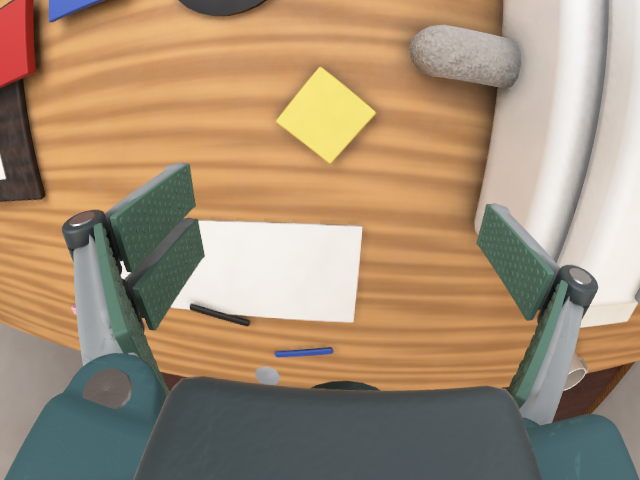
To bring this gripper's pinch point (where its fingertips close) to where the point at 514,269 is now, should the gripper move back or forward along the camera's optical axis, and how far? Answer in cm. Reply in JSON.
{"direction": "back", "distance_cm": 4.2}

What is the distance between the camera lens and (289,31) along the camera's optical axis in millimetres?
376

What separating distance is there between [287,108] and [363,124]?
107 mm

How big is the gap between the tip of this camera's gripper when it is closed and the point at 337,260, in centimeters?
37.5

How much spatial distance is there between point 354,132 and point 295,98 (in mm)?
94

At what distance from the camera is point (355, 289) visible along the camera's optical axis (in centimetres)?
57.5

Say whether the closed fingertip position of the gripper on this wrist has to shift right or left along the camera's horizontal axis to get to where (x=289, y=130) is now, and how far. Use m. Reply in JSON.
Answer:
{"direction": "left", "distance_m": 0.053}

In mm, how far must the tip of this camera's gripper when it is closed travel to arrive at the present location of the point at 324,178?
317

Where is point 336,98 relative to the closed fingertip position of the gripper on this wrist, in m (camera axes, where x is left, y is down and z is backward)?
(-0.011, -0.178, -0.232)

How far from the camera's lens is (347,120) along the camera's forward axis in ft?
1.38

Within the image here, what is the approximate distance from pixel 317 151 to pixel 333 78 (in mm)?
106

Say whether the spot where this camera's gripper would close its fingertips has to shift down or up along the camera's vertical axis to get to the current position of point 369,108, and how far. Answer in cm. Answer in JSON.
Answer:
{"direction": "up", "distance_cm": 16.5}

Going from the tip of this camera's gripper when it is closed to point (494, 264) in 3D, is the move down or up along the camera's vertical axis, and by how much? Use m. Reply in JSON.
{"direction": "down", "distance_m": 0.026}

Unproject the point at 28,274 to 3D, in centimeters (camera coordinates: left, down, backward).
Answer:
(82.4, 9.8, -65.0)

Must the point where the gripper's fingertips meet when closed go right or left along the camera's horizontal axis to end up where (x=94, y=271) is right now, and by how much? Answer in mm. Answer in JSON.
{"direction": "left", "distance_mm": 75}

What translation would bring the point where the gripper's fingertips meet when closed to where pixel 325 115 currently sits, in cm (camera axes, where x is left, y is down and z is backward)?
(0.3, -15.7, -24.5)

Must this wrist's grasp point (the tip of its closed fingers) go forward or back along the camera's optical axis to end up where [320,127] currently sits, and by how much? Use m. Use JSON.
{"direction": "forward", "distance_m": 0.253}

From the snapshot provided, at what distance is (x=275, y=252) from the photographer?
1.793ft

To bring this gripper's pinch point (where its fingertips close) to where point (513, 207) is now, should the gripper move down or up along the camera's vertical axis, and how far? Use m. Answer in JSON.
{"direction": "up", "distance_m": 0.028}

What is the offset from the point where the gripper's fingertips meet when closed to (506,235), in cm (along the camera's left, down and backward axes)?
(-8.1, 1.0, 3.3)
